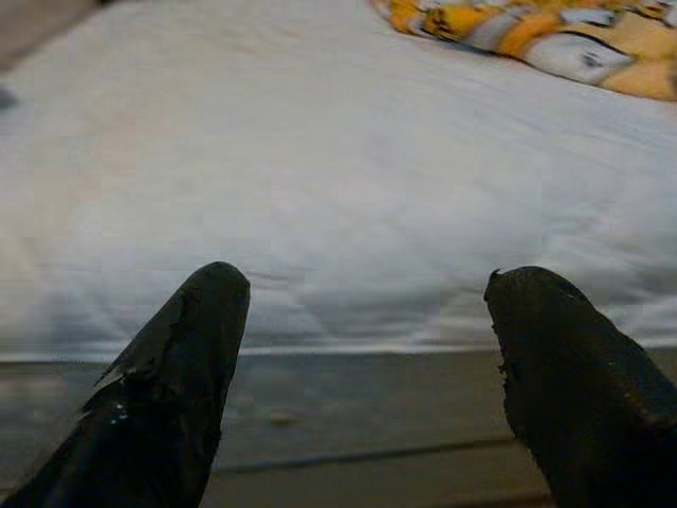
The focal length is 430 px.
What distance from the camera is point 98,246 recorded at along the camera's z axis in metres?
0.362

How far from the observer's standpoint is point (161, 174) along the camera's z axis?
0.438m

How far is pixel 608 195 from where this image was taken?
414 mm

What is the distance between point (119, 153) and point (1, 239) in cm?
15.2

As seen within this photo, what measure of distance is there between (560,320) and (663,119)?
1.921ft

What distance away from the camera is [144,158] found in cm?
46.1

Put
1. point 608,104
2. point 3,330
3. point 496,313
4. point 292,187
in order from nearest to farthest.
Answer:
1. point 496,313
2. point 3,330
3. point 292,187
4. point 608,104

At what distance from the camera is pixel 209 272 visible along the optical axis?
93mm

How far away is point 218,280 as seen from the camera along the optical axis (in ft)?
0.298

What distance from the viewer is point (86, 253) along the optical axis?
357mm

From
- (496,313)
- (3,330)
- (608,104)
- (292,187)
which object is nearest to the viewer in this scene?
(496,313)

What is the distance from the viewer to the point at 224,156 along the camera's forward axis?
0.468 metres

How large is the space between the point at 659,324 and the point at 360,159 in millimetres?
325

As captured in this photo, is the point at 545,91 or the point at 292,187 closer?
the point at 292,187

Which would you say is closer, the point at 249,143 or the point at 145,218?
the point at 145,218

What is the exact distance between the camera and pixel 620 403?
0.197 feet

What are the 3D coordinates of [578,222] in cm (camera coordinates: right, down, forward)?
(22.5, -2.6, 39.6)

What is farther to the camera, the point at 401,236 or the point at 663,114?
the point at 663,114

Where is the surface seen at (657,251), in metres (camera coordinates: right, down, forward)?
(0.291, 0.001, 0.384)

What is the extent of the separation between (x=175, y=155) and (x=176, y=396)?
45.2 cm

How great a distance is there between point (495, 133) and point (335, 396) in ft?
1.137

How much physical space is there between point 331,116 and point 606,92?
37.0cm

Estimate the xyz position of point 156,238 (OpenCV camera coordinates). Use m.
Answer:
(-0.158, -0.010, 0.371)
